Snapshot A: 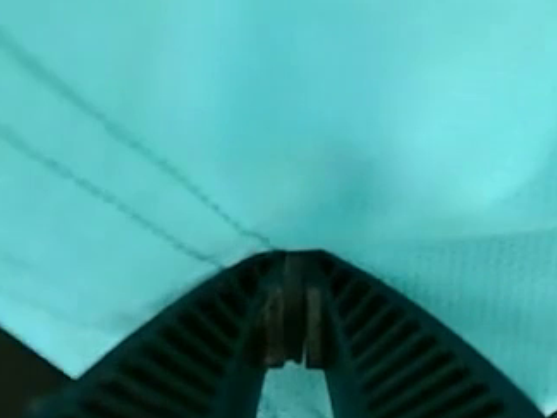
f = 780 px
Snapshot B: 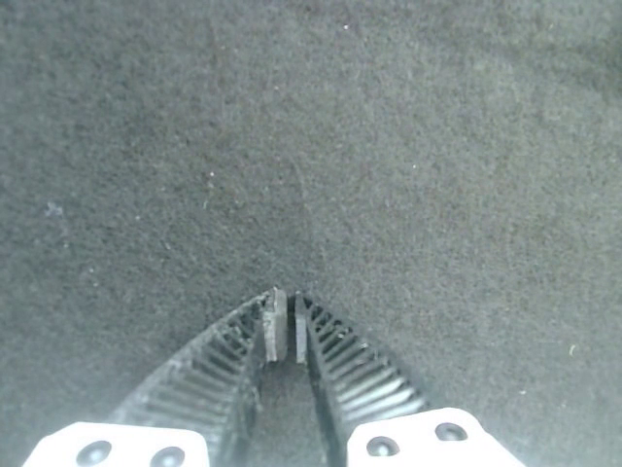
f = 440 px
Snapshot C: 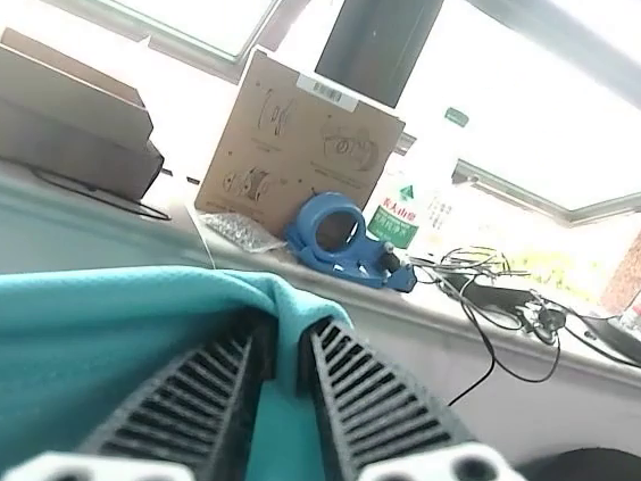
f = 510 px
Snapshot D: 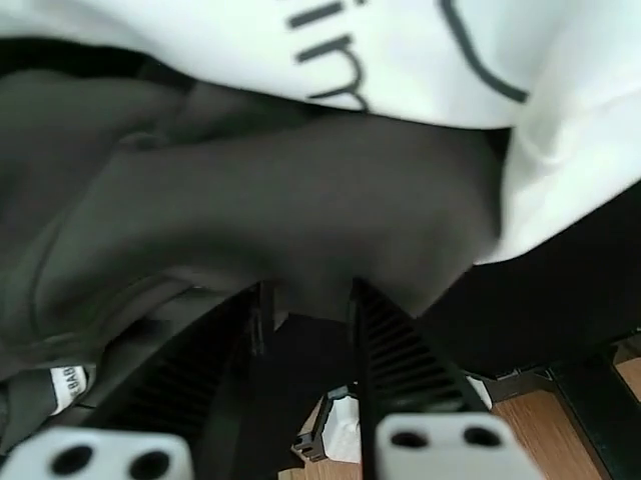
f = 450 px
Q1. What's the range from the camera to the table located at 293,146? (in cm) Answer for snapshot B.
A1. 14.4 cm

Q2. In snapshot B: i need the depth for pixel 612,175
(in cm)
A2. 13.6 cm

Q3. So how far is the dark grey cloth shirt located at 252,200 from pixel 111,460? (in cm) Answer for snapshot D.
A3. 7.3 cm

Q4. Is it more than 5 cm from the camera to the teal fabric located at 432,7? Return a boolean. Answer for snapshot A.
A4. True

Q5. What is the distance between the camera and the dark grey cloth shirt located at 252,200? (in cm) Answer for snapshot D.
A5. 12.6 cm

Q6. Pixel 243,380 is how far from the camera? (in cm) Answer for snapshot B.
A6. 9.5 cm

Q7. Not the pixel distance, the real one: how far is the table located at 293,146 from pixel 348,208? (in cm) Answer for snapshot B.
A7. 2.7 cm

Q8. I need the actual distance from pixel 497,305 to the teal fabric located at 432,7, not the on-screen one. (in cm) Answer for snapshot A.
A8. 6.1 cm

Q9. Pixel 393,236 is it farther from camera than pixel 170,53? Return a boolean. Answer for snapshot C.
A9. False

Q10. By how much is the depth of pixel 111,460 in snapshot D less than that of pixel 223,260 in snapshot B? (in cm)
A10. 7.3 cm

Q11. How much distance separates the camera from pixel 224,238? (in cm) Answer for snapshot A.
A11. 12.2 cm

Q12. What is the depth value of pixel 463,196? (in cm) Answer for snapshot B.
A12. 14.4 cm

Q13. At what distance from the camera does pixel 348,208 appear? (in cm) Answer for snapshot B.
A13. 14.3 cm

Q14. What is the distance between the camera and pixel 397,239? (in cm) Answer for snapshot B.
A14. 14.4 cm

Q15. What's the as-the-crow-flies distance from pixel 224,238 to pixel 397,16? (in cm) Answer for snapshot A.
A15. 4.4 cm

